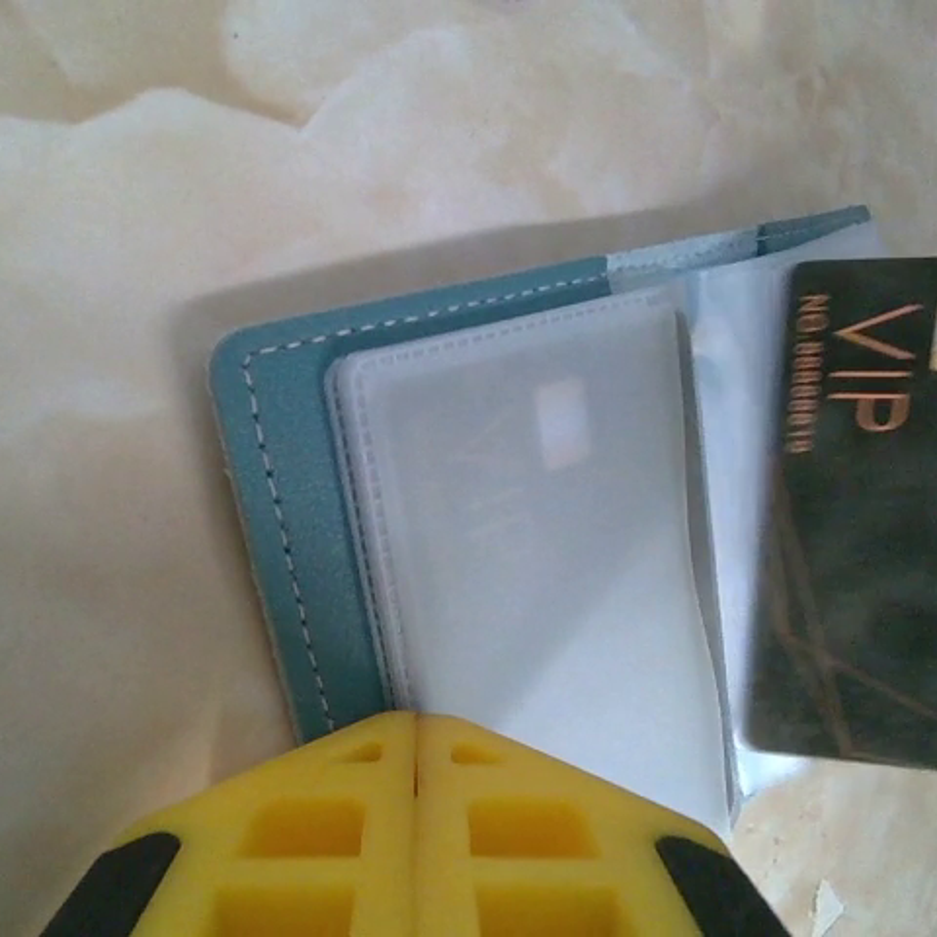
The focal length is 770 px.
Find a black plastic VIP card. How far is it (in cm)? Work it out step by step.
Pixel: (900, 518)
Opposite edges: (895, 260), (895, 764)
Size in pixels = 764 - 260 = 504 px
Physical size: about 7.9 cm
Distance = focal length * physical size / size in pixels = 770 * 7.9 / 504 = 12.1 cm
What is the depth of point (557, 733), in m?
0.103
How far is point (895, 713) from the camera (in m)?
0.119
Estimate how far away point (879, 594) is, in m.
0.117
